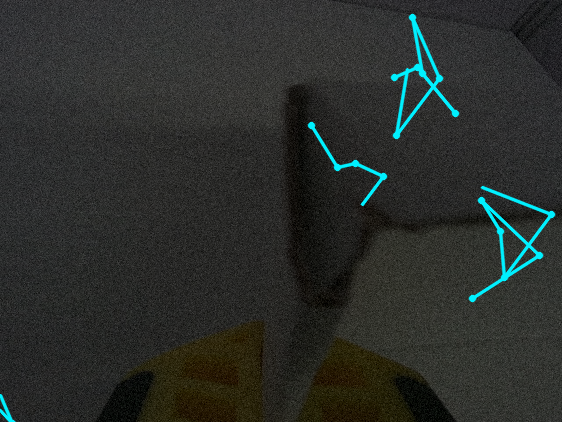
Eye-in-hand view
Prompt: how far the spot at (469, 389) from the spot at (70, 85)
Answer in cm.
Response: 36.5 cm

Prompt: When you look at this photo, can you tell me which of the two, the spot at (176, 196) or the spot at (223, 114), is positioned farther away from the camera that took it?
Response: the spot at (223, 114)

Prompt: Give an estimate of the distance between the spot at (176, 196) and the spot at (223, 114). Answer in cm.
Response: 9.3 cm

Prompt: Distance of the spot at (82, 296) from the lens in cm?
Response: 19.1 cm

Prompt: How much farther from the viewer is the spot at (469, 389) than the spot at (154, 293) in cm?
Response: 3.2 cm

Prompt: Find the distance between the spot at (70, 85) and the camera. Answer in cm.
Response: 26.2 cm

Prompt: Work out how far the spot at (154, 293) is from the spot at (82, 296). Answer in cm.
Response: 3.8 cm

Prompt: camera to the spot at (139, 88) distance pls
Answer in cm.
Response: 28.2 cm

